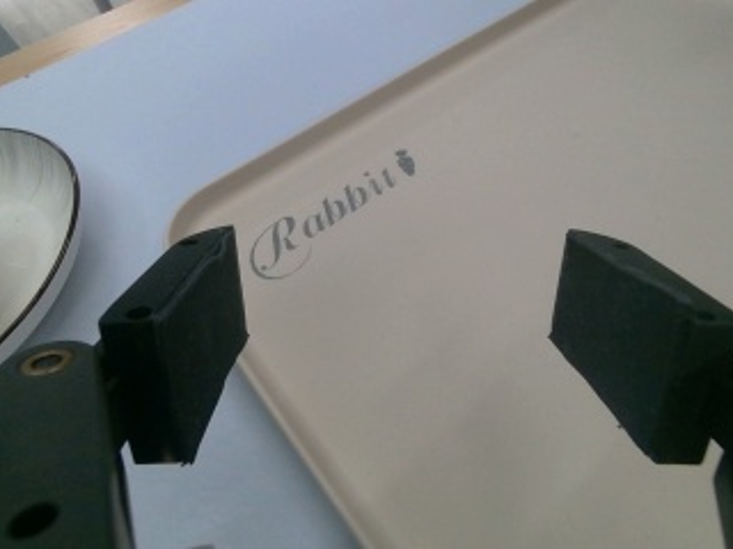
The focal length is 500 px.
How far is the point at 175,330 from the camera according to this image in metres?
0.08

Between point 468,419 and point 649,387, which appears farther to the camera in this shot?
point 468,419

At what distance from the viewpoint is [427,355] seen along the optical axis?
194mm

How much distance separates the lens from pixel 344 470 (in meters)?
0.17

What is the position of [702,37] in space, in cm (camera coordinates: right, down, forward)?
(20.0, -14.1, 29.4)

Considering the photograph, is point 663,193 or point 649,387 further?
point 663,193

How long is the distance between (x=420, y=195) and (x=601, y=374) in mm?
162

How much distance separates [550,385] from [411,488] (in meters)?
0.06

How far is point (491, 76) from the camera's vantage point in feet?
0.96

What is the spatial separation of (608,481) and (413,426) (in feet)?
0.22

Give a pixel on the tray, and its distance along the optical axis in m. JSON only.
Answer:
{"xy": [569, 147], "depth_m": 0.253}

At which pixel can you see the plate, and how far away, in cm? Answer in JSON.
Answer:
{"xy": [19, 216], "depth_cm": 26.4}

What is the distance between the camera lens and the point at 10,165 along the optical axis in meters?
0.27

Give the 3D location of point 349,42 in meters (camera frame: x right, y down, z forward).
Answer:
(-0.012, -0.160, 0.342)

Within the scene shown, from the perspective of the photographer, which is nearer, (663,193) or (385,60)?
(663,193)

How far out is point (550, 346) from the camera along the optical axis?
7.52 inches

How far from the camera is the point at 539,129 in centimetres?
26.2

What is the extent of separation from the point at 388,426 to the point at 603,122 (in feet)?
0.65

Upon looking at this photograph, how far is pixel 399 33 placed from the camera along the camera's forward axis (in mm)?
341
